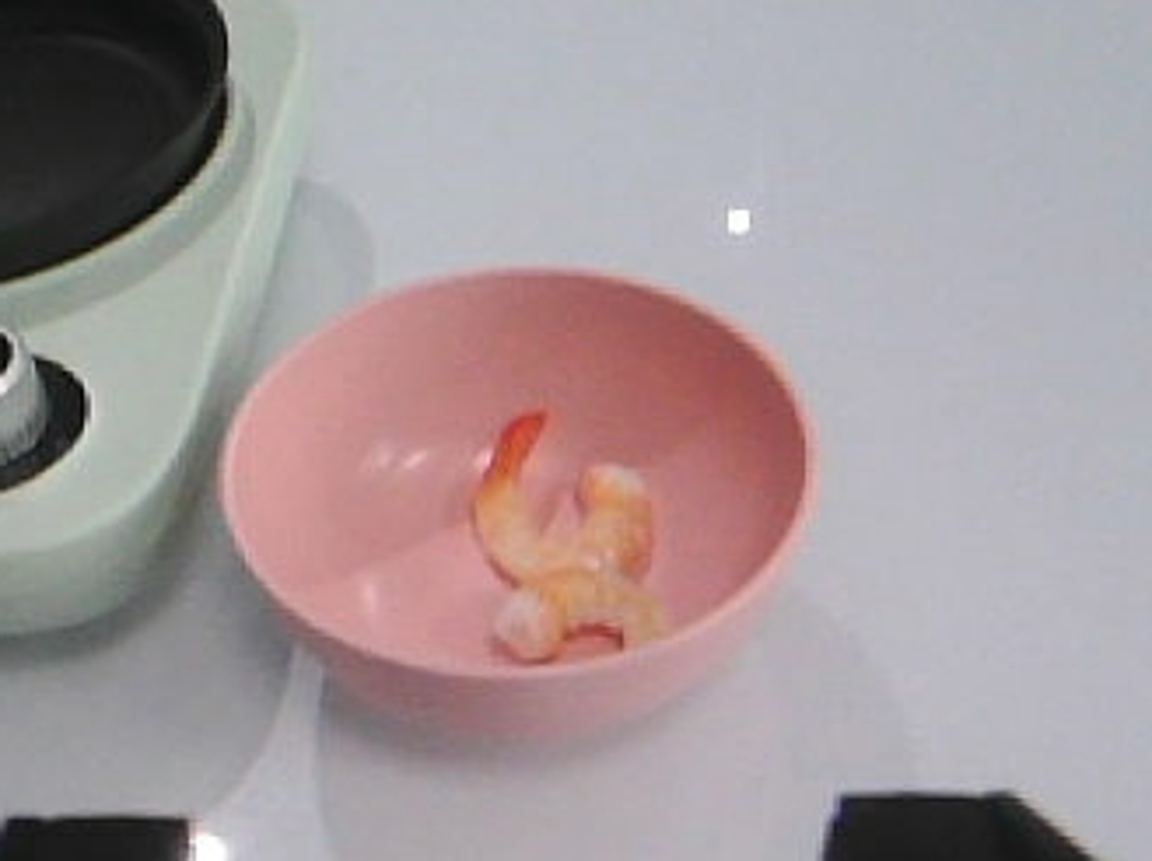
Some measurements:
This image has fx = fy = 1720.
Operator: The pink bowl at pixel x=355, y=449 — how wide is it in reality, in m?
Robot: 0.126 m
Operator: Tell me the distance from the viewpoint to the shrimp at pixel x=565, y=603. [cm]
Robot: 40.2 cm
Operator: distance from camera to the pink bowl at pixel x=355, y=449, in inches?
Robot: 16.6 in
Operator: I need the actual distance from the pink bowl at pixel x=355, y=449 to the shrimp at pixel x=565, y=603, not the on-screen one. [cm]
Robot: 6.5 cm
